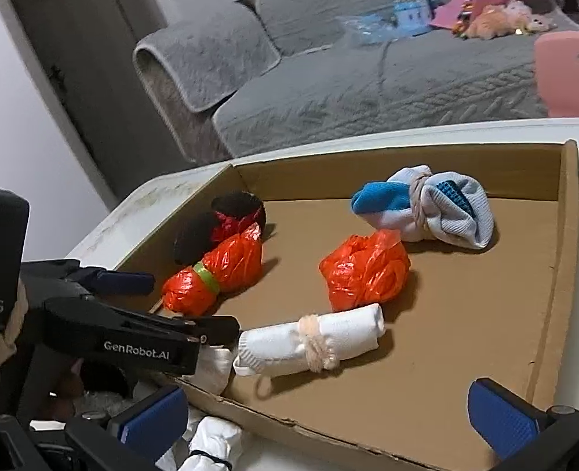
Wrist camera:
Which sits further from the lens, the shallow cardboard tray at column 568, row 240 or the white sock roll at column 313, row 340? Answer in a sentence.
Out of the white sock roll at column 313, row 340 and the shallow cardboard tray at column 568, row 240, the one further from the camera is the white sock roll.
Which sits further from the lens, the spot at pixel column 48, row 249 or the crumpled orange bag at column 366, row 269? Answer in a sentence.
Out of the crumpled orange bag at column 366, row 269 and the spot at pixel column 48, row 249, the one further from the camera is the spot at pixel column 48, row 249.
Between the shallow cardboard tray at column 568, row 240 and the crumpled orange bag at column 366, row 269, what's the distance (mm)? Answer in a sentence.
The segment joining the shallow cardboard tray at column 568, row 240 and the crumpled orange bag at column 366, row 269 has a length of 111 mm.
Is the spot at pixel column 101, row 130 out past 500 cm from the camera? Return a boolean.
False
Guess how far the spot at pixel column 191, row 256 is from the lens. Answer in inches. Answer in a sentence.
From where the picture was taken, the spot at pixel column 191, row 256 is about 13.3 in away.
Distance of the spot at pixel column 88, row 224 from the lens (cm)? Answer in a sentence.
Along the camera's viewing axis, the spot at pixel column 88, row 224 is 158.0 cm out.
